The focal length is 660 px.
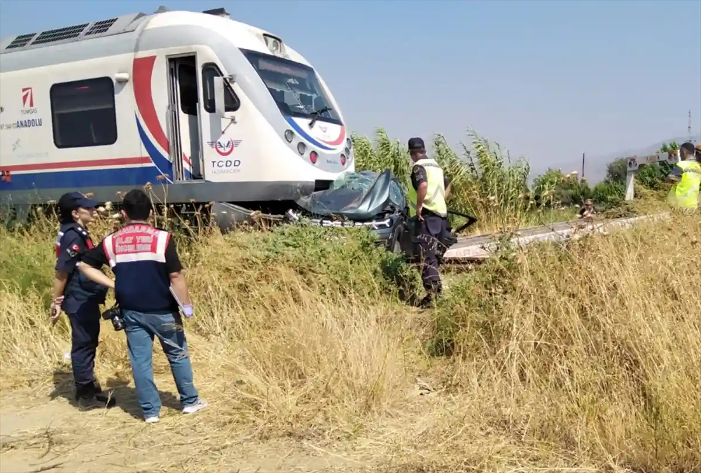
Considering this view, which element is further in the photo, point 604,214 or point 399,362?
point 604,214

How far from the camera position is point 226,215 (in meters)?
8.36

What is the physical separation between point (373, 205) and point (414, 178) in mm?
1939

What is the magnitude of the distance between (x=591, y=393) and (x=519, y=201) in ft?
16.6

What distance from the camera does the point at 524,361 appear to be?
163 inches

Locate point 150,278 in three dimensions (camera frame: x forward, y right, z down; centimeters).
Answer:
(425, -130, 27)

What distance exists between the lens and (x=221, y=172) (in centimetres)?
860

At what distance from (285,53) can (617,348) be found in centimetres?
736

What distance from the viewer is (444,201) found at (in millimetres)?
6500

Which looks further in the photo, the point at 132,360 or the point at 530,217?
the point at 530,217

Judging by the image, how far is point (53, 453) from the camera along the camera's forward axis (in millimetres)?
4051

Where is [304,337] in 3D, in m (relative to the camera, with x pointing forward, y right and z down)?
(4.54, -0.32, 0.70)

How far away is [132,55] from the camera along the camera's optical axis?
29.6 feet

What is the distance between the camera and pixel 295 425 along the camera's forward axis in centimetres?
401

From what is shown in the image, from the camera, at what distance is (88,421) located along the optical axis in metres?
4.55

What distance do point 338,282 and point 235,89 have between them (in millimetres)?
3682

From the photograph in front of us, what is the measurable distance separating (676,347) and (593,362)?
0.46 metres

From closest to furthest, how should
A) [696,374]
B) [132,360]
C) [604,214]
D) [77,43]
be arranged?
[696,374] < [132,360] < [604,214] < [77,43]

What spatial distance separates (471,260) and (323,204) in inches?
100

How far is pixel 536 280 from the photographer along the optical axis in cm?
465

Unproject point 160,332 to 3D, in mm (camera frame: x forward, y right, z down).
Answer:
(4352, -1258, 638)

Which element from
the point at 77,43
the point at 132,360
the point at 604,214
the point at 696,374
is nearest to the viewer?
the point at 696,374
